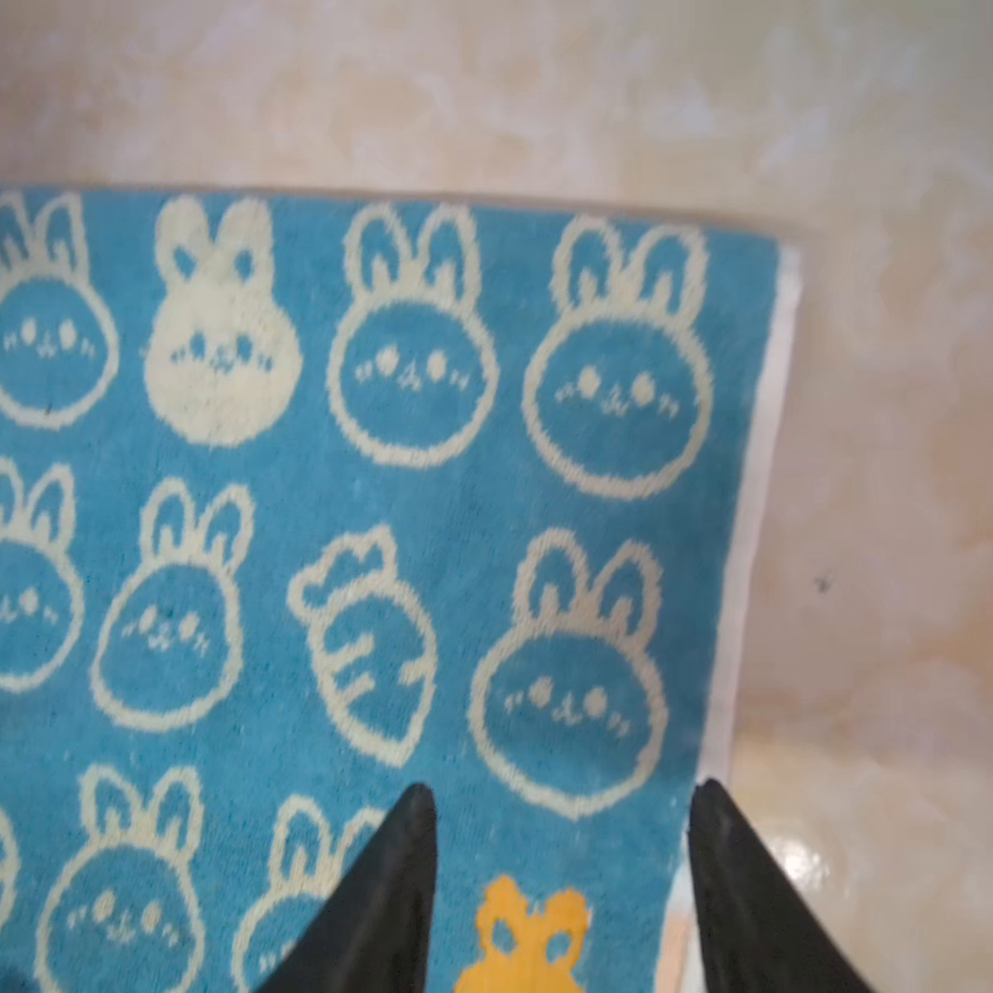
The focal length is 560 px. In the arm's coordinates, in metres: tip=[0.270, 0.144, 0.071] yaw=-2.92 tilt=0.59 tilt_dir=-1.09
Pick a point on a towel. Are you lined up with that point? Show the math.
Towel: pixel (328, 515)
Where the gripper would land: (588, 716)
Error right in the image ~ -0.074 m
Error up in the image ~ 0.052 m
Image right, in the arm's axes = (cos(yaw), sin(yaw)) = (cos(-2.92), sin(-2.92)) = (-0.976, -0.220)
Image up, in the arm's axes = (-sin(yaw), cos(yaw)) = (0.220, -0.976)
Move = error right * image right + error up * image up = -0.074 * (-0.976, -0.220) + 0.052 * (0.220, -0.976) = (0.084, -0.034) m
New position = tip + move = (0.270, 0.144) + (0.084, -0.034) = (0.354, 0.110) m
Distance to move = sqrt(0.084**2 + (-0.034)**2) = 0.091 m
Lined up (within 0.02 m)? 0.091 >= 0.02, so no
